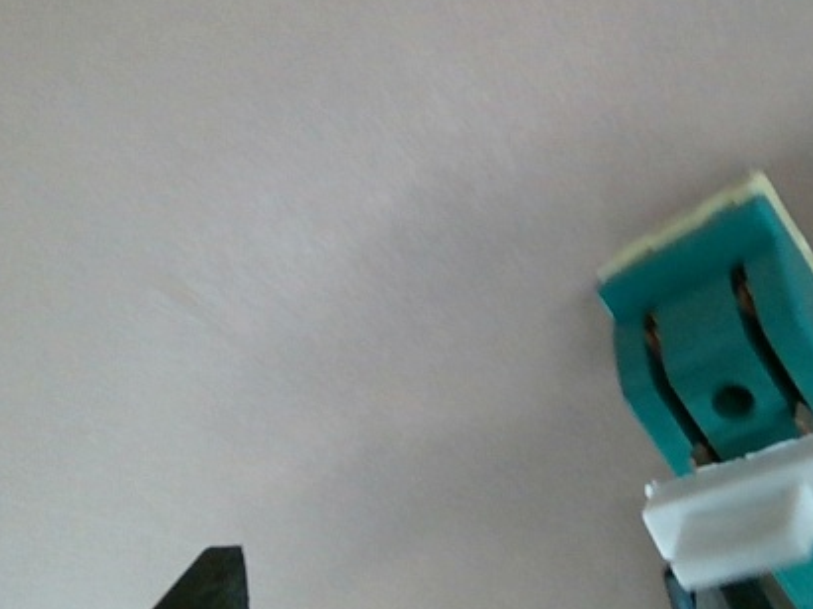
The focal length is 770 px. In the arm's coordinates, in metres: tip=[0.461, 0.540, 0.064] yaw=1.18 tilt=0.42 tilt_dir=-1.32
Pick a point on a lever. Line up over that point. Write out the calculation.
Lever: at (754, 519)
Where the gripper would land: (559, 407)
Gap right in the image ≈ 0.056 m
Gap up in the image ≈ 0.024 m (as if seen from straight overhead; perspective puts the point's pixel below the landing spot)
Image right, in the arm's axes = (cos(yaw), sin(yaw)) = (cos(1.18), sin(1.18)) = (0.381, 0.925)
Image up, in the arm's axes = (-sin(yaw), cos(yaw)) = (-0.925, 0.381)
Move = gap right × image right + gap up × image up = 0.056 × (0.381, 0.925) + 0.024 × (-0.925, 0.381) = (-0.001, 0.061) m
Target = tip + move = (0.461, 0.540) + (-0.001, 0.061) = (0.460, 0.601) m
Distance to move = √((-0.001)² + 0.061²) = 0.061 m
Lined up to begin with (within 0.02 m)? 0.061 ≥ 0.02, so no
